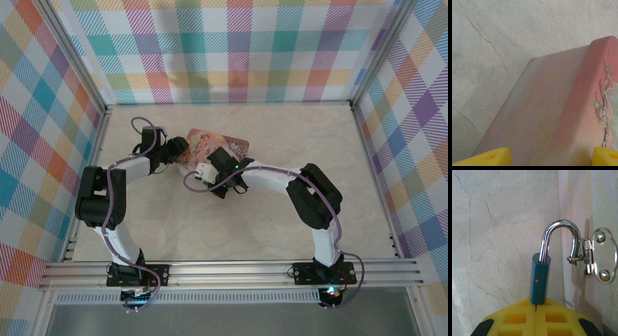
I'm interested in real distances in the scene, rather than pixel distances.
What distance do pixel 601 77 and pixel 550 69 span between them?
0.155ft

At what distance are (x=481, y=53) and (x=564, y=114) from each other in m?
0.086

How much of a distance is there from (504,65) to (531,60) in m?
0.029

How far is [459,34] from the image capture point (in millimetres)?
138

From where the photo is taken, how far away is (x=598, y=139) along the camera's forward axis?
0.326 feet

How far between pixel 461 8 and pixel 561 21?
11.7 centimetres

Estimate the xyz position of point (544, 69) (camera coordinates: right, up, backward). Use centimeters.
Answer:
(0.8, 1.1, -15.2)

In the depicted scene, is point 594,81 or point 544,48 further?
point 544,48

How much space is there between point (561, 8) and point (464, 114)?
6.35 inches

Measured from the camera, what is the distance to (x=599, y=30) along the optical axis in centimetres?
27.5

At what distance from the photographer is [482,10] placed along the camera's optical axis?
0.497 feet

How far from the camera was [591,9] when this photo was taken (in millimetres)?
263

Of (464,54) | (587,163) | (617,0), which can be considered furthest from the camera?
(617,0)

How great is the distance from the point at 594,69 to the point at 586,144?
0.046 m

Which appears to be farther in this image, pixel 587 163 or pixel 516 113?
pixel 516 113

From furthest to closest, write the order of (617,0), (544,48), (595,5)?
(617,0) > (595,5) > (544,48)

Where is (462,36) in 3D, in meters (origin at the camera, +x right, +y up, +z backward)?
(-0.054, 0.035, -0.140)

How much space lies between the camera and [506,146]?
0.387 feet

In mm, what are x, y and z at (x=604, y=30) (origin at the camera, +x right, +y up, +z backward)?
(113, 85, -284)

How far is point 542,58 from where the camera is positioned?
0.169 m

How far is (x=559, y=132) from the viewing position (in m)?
0.097

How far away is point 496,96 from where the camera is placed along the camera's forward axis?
0.506 ft

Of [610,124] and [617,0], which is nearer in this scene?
[610,124]
